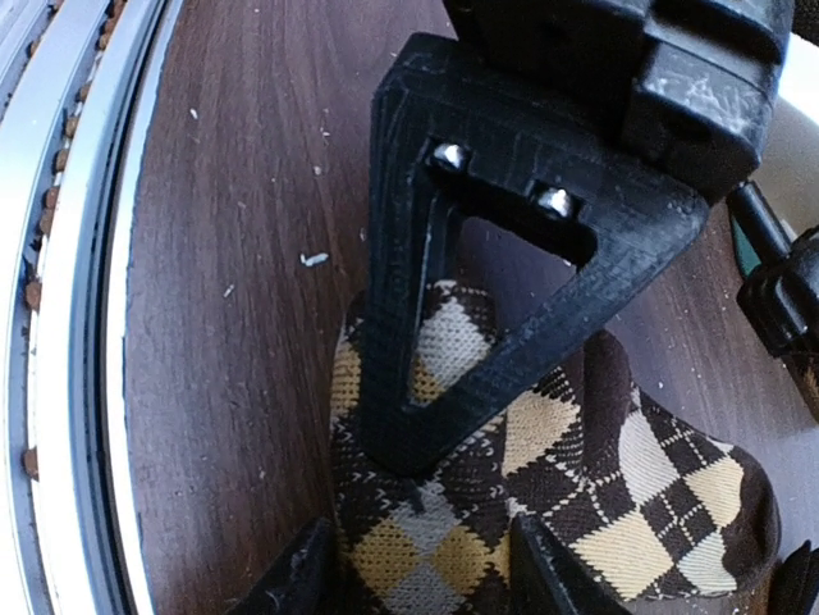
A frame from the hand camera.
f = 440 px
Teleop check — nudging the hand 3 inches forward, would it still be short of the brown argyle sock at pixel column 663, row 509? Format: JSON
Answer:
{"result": false}
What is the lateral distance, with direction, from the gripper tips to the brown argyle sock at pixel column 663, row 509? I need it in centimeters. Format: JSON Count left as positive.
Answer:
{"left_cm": -9.2}
